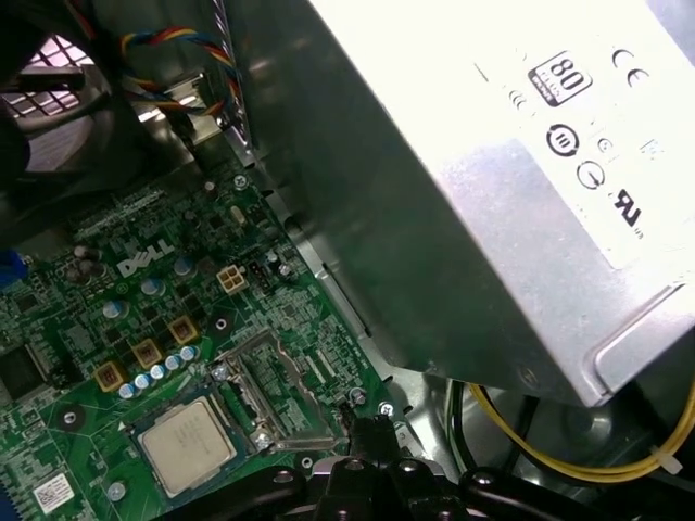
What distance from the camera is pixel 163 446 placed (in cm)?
18.6

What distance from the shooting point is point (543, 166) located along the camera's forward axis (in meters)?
0.08

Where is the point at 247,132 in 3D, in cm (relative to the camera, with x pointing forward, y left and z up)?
(21.0, 4.9, 6.5)

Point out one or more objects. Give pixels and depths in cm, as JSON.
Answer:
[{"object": "cpu", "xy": [190, 443], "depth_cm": 18.7}, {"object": "big grey power supply", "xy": [467, 195], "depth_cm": 7.6}, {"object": "motherboard", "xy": [131, 305], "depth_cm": 20.1}]

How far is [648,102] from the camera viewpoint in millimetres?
84

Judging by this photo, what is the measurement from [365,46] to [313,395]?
0.16 metres

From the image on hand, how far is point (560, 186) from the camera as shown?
78 millimetres

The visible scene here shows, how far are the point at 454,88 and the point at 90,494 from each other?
21.3 cm

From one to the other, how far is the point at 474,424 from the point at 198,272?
159 millimetres

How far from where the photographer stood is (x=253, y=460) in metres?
0.19

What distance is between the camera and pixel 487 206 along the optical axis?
76mm

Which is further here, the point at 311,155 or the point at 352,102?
the point at 311,155

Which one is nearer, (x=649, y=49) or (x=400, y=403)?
(x=649, y=49)

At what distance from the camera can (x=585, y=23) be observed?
0.281 ft

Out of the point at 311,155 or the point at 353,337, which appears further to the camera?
the point at 353,337

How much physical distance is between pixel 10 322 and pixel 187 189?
3.91 inches

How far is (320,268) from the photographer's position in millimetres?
221

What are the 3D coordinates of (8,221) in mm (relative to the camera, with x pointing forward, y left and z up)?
(147, 118, 15)
